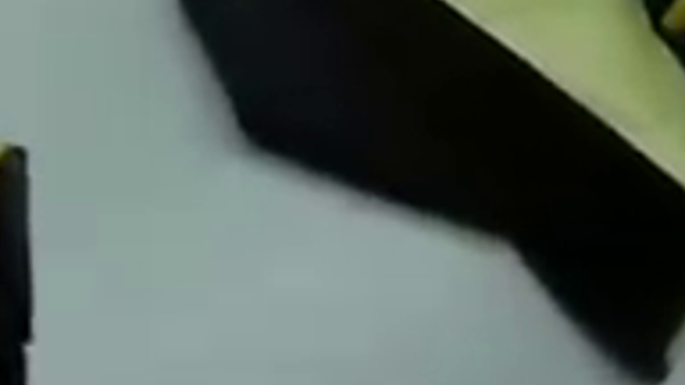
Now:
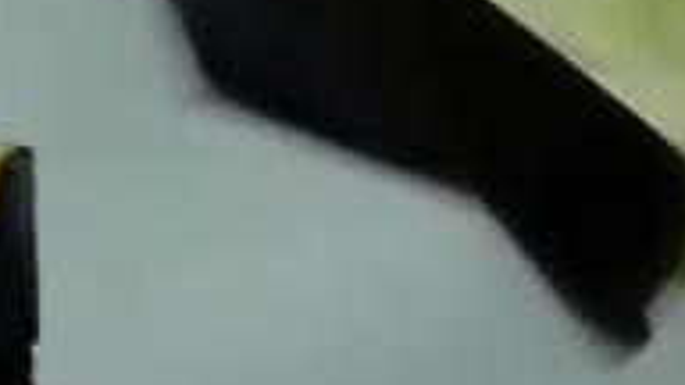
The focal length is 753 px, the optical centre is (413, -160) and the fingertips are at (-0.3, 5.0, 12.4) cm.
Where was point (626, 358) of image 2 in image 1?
out of view
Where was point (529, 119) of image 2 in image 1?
[551, 167]
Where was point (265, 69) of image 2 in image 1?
[295, 119]
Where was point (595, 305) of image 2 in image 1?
[615, 344]
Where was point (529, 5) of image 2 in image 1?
[545, 50]
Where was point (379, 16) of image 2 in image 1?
[405, 67]
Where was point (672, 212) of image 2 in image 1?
out of view
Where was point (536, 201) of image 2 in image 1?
[559, 245]
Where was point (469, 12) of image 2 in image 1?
[487, 58]
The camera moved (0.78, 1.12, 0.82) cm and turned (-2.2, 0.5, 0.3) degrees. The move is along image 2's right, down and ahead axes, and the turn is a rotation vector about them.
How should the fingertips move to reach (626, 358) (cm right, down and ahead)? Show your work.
In image 1: out of view, so can't triangulate
Depth by eye: about 18.9 cm
Right of the camera: about 6.7 cm
Down from the camera: about 16.4 cm
From the fingertips = (right, down, depth) - fingertips = (6.7, 16.4, 18.9) - (-0.3, 5.0, 12.4) = (7.0, 11.4, 6.5) cm
Between the fingers? no
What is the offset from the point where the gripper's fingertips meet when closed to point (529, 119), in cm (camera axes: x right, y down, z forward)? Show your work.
In image 1: (551, 167)
Lens distortion: too large to triangulate
Depth by eye: about 24.7 cm
Right of the camera: about 4.0 cm
Down from the camera: about 9.7 cm
From the fingertips = (right, down, depth) - fingertips = (4.0, 9.7, 24.7) - (-0.3, 5.0, 12.4) = (4.3, 4.7, 12.3) cm
Between the fingers? no
